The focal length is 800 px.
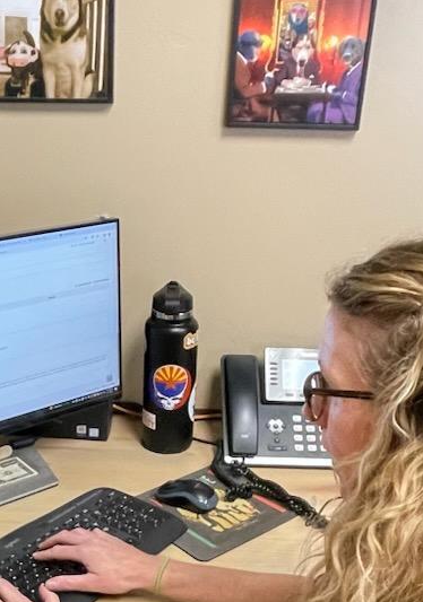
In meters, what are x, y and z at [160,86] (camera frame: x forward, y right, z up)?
(1.52, -0.10, 0.40)

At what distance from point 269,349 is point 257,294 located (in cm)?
12

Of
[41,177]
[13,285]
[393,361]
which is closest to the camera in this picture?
[393,361]

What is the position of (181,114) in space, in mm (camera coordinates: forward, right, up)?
(1531, -57, 349)

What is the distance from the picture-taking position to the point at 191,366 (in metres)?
1.50

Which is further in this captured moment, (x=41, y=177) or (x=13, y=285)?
(x=41, y=177)

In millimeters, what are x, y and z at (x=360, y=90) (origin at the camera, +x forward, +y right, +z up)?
(1512, 271, 382)

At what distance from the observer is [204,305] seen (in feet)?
5.44

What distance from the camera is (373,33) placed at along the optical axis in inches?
58.5

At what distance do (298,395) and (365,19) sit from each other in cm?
70

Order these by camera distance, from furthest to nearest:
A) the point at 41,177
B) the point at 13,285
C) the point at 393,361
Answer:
the point at 41,177 → the point at 13,285 → the point at 393,361

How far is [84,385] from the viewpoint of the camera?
145cm

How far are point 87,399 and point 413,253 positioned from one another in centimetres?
79

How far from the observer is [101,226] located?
1.39 metres

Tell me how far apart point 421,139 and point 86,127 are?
631mm

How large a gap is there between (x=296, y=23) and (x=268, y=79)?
0.35 ft

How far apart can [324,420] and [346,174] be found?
0.75 m

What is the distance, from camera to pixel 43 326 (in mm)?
1358

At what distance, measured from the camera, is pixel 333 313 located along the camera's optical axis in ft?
2.95

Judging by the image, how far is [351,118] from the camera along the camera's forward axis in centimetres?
153

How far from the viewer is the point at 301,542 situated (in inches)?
50.4

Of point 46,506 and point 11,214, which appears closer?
point 46,506

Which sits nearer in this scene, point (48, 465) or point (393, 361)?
point (393, 361)
